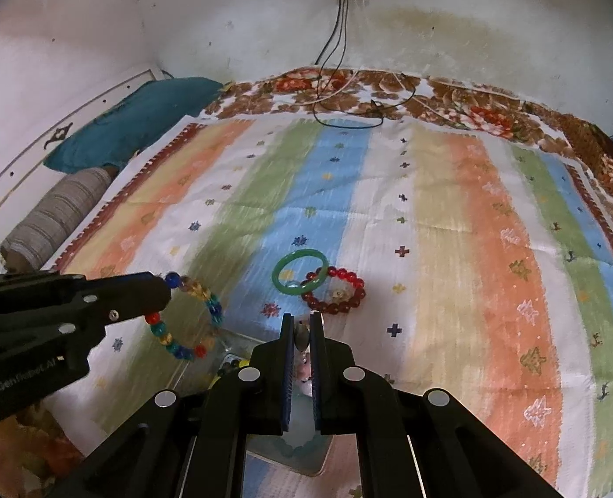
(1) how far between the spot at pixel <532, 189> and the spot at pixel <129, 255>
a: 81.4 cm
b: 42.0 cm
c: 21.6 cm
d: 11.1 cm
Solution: a
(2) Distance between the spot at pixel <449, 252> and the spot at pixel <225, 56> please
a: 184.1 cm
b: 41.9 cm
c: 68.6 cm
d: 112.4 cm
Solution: d
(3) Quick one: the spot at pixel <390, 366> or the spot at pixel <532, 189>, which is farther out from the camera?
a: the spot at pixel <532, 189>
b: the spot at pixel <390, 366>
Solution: a
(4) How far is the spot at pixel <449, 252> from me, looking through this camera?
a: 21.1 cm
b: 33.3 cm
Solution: b
